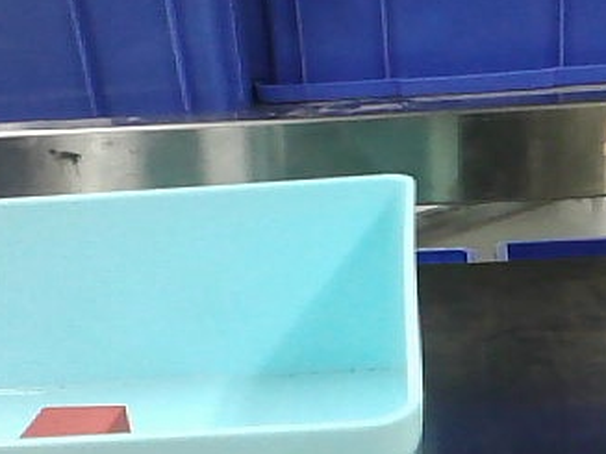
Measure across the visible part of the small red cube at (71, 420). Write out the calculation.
Actual span ≈ 3.8 cm
Opposite edges: (30, 423), (128, 418)
Span in the image = √((128 − 30)² + (423 − 418)²) = 98 px
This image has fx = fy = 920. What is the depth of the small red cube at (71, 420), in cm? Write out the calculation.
Depth = focal length × actual span / span in the image = 920 × 3.8 / 98 = 35.7 cm
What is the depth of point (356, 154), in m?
0.59
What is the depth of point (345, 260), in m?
0.45
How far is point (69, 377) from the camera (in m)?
0.48
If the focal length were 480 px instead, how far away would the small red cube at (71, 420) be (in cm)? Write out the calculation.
Depth = focal length × actual span / span in the image = 480 × 3.8 / 98 = 18.6 cm
